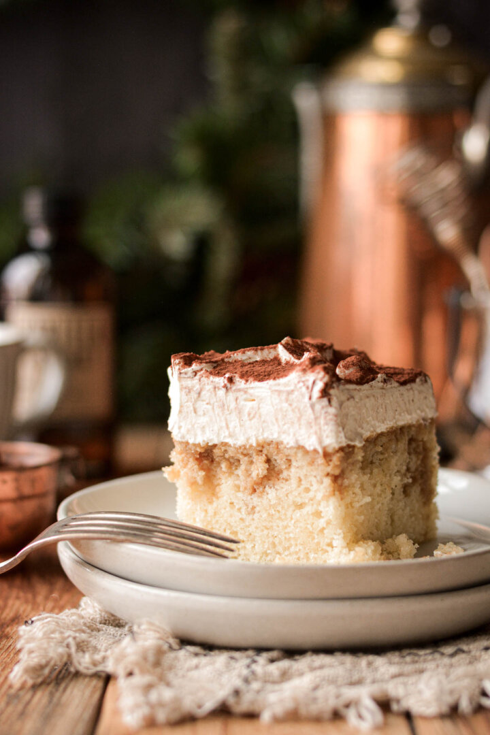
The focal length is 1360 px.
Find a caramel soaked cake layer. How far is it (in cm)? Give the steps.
Pixel: (314, 497)
Endpoints: (179, 495), (433, 497)
Span in pixels = √((433 − 179)² + (497 − 495)²) = 254 px
Actual span ≈ 7.8 cm
Depth = focal length × actual span ÷ span in pixels = 1360 × 7.8 ÷ 254 = 41.8 cm
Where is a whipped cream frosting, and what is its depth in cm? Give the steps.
Pixel: (292, 397)
Endpoints: (169, 395), (433, 397)
Span in pixels = √((433 − 169)² + (397 − 395)²) = 264 px
Actual span ≈ 8.0 cm
Depth = focal length × actual span ÷ span in pixels = 1360 × 8.0 ÷ 264 = 41.2 cm
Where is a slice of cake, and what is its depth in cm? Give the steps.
Pixel: (304, 452)
Endpoints: (172, 414), (434, 487)
Span in pixels = √((434 − 172)² + (487 − 414)²) = 272 px
Actual span ≈ 8.3 cm
Depth = focal length × actual span ÷ span in pixels = 1360 × 8.3 ÷ 272 = 41.5 cm
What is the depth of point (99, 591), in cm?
37.6
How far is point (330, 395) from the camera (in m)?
0.393
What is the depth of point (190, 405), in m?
0.420
